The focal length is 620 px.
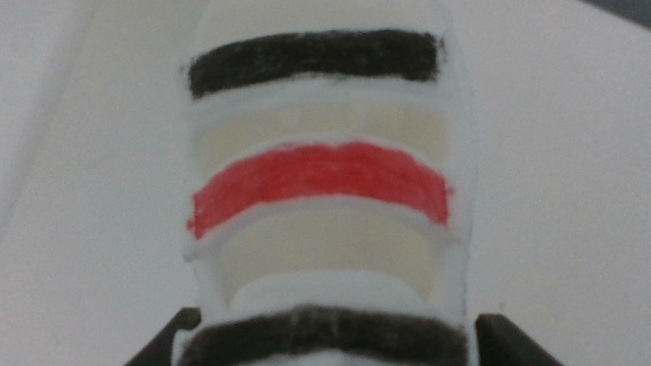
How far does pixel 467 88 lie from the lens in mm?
185

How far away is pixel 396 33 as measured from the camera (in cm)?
10.2

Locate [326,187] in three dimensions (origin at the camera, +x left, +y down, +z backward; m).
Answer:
(0.000, 0.001, -0.093)

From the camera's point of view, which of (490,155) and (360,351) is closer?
(360,351)

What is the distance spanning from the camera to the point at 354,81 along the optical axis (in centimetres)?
9.8

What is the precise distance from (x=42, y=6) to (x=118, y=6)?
2.6 cm

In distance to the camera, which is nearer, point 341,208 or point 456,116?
point 341,208

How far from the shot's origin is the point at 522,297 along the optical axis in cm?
18.3

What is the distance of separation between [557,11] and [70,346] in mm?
191

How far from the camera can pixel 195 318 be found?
0.11m

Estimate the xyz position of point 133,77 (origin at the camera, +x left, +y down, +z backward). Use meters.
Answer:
(0.066, -0.036, -0.210)

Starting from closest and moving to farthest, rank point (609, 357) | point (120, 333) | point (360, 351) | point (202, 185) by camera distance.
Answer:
point (360, 351), point (202, 185), point (609, 357), point (120, 333)

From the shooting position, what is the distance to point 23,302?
0.22 meters

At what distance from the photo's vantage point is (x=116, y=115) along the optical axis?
0.693ft

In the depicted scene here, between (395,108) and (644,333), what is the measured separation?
0.397 feet

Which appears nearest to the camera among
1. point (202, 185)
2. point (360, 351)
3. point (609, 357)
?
point (360, 351)

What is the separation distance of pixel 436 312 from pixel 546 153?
0.10 meters

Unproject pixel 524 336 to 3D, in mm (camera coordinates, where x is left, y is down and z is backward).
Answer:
(-33, 26, -105)

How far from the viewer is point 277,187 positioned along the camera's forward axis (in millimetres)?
94

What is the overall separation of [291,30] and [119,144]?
0.421 feet

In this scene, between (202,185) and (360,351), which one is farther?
(202,185)

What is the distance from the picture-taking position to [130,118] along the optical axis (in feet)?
0.69
